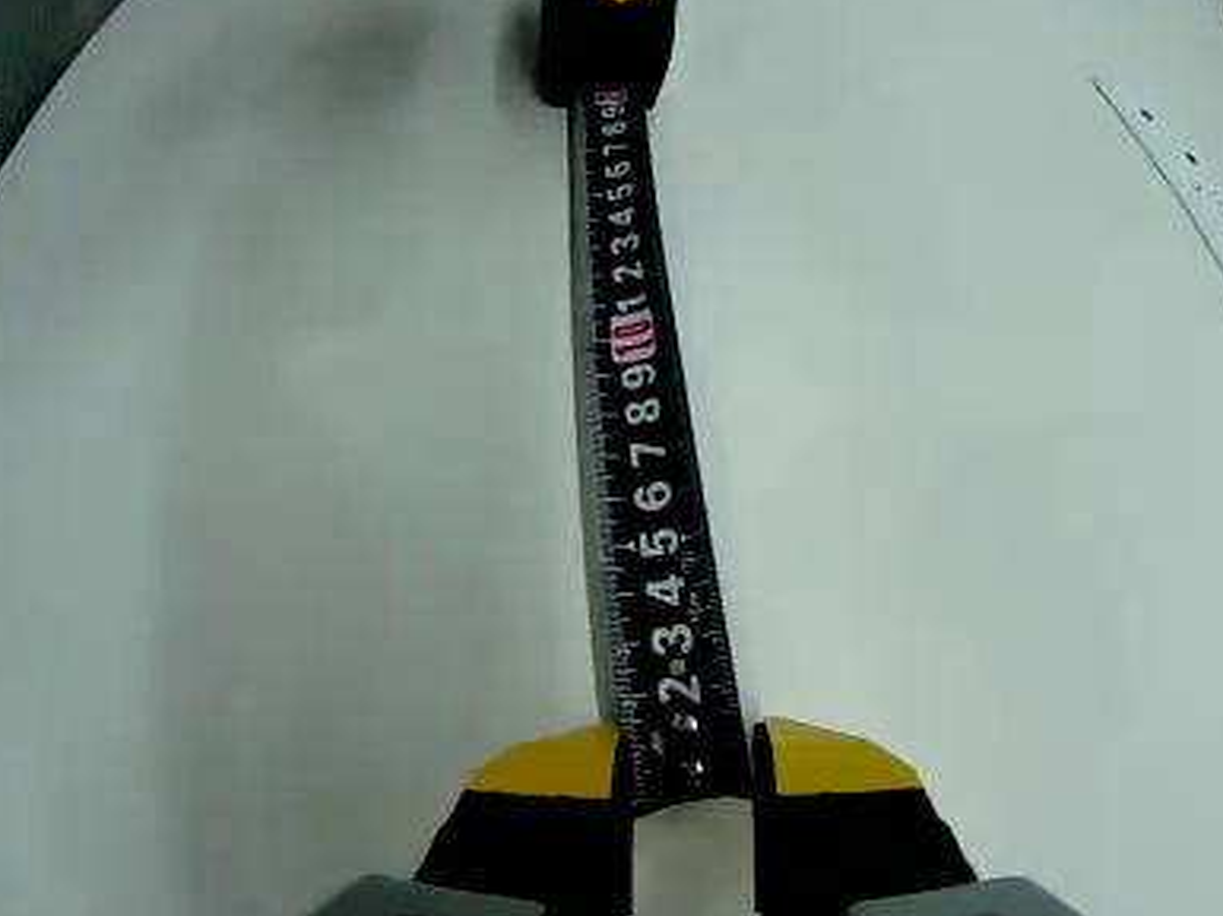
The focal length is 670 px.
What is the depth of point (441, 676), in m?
0.12
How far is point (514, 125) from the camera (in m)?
0.20
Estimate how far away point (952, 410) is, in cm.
17.2
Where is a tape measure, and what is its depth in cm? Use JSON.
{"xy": [657, 591], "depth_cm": 12.5}
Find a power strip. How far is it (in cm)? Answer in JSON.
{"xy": [1199, 188], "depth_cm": 25.8}
